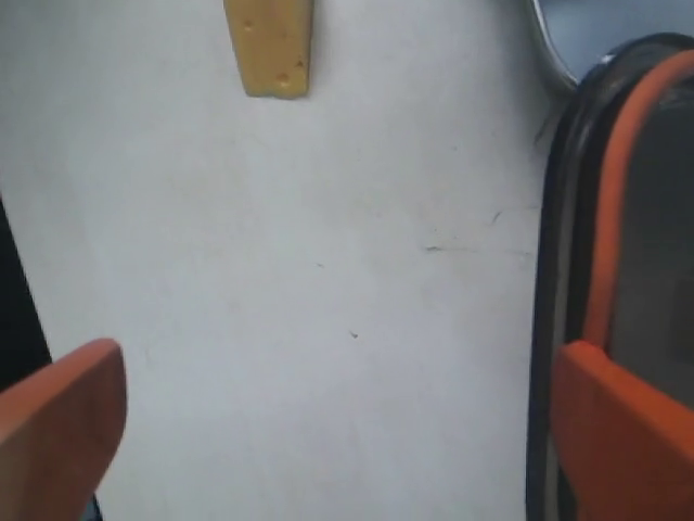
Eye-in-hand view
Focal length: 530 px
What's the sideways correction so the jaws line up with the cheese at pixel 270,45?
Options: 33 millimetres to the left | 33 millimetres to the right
33 millimetres to the left
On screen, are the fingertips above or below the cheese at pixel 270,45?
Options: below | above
below
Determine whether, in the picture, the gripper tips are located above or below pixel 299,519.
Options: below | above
above
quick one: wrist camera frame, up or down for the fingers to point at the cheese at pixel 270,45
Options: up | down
up
